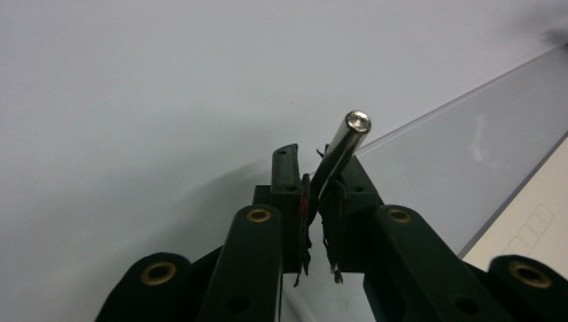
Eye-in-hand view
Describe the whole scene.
A dark two-jawed gripper reaches in from the bottom of the photo with a shiny, cylindrical metal piece between its worn, ragged-edged tips. Behind it is a plain pale grey-white surface, with a smooth grey panel or sheet running diagonally on the right. A beige surface with faint rectangular outlines shows at the lower right.
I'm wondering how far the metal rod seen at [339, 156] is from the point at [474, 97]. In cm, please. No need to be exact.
about 16cm
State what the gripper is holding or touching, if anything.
The gripper is holding a shiny silver metal rod between its two dark jaws.
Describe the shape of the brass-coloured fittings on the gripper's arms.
They are round rings, each with a hole in the middle.
